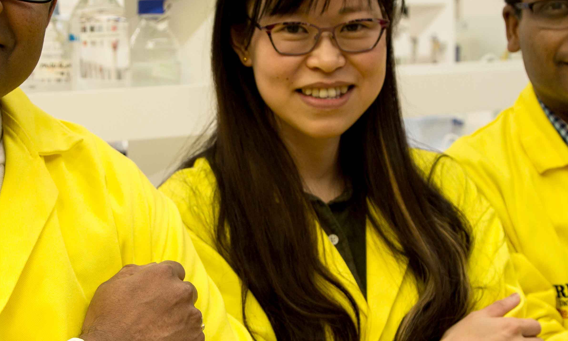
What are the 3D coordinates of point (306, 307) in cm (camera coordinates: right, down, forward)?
(4, 22, 145)

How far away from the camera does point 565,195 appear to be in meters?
1.83

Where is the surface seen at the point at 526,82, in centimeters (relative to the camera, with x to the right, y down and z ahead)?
(72, -26, 267)

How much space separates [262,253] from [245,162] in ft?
0.56

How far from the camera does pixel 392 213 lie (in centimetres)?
159

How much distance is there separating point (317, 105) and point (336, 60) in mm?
86

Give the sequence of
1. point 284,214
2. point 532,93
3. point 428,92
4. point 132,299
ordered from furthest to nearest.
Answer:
point 428,92 → point 532,93 → point 284,214 → point 132,299

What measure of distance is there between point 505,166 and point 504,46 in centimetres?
142

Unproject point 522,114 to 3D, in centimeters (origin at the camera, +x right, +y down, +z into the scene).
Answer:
(50, -12, 190)

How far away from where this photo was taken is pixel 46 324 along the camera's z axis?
111 centimetres

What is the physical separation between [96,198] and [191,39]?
1078 mm

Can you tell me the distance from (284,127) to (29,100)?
50 centimetres

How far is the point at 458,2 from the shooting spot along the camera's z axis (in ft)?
20.0

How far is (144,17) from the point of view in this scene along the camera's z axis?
2207 millimetres

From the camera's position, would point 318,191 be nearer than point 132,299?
No

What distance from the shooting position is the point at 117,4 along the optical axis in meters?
2.10

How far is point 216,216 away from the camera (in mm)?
1511

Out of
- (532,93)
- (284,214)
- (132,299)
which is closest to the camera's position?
(132,299)

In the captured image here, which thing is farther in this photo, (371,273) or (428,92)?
(428,92)

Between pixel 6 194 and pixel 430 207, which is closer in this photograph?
pixel 6 194

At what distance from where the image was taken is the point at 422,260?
1531 mm

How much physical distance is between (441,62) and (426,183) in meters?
2.69

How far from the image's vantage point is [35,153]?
1.21m
